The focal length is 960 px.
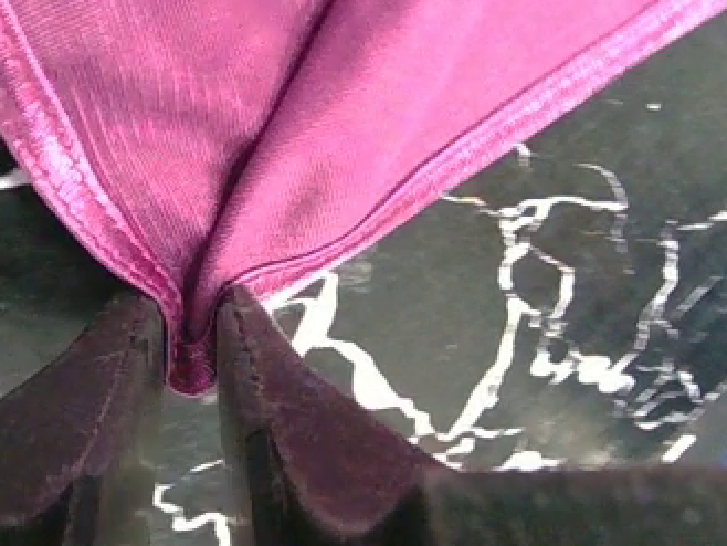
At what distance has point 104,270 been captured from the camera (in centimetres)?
13.9

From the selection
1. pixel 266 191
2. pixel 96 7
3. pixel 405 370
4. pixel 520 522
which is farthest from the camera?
pixel 405 370

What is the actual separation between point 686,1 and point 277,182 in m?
0.08

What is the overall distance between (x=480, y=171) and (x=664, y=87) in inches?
1.95

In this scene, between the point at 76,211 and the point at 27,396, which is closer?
the point at 27,396

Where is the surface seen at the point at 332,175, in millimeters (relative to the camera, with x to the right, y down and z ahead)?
(-5, -15, 144)

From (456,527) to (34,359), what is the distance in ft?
0.39

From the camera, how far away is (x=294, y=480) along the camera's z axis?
0.243ft

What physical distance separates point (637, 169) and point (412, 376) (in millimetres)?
67

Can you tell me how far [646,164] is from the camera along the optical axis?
22.2 centimetres

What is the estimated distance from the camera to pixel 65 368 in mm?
102

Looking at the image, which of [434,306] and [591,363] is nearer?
[434,306]

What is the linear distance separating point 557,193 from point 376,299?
0.05 meters

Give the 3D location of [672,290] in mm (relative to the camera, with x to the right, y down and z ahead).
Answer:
(81, 4, 273)

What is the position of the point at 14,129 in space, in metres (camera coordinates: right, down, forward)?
(-0.042, -0.017, 0.110)

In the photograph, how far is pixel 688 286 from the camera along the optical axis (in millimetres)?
277

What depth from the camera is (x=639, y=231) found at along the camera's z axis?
9.43 inches

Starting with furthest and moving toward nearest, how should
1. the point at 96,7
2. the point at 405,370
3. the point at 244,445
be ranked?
the point at 405,370
the point at 96,7
the point at 244,445

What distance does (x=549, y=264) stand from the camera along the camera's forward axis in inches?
8.71

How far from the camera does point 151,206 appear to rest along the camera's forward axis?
0.13m

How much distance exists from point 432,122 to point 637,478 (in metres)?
0.12

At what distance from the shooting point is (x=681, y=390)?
1.059 feet

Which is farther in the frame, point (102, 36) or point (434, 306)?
point (434, 306)
